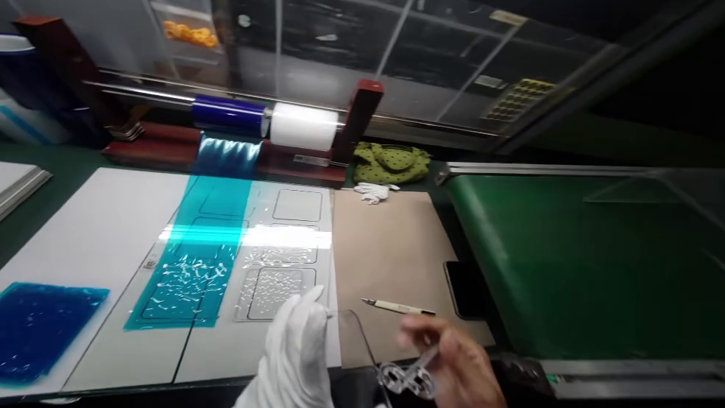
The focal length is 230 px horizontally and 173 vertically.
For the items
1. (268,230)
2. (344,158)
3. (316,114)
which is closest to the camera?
(316,114)

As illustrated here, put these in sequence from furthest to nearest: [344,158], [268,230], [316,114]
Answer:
[344,158], [268,230], [316,114]

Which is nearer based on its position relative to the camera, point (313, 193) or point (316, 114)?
point (316, 114)

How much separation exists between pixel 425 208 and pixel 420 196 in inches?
2.04

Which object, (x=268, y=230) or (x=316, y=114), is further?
(x=268, y=230)

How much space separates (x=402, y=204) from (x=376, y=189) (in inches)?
3.81

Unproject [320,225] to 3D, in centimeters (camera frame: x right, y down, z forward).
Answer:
(-10.5, 7.0, 56.4)

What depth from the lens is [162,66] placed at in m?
0.431

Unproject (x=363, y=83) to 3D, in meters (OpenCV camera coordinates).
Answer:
(0.003, -0.299, 0.407)

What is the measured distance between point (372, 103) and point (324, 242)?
40.8cm

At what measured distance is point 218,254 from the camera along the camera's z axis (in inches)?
17.63

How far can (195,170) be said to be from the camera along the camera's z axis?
0.485m

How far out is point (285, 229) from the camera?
531mm

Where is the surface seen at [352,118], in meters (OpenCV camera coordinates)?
(-0.021, -0.235, 0.458)

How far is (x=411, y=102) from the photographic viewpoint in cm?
61.5

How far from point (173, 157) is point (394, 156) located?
23.61 inches

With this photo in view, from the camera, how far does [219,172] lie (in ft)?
1.585

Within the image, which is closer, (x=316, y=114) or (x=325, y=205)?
(x=316, y=114)

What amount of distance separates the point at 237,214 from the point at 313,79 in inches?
19.33

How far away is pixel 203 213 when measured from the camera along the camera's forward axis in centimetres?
48.9

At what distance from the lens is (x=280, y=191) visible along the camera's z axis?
0.589m

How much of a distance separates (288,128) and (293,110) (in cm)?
4.7

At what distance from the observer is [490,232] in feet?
1.489
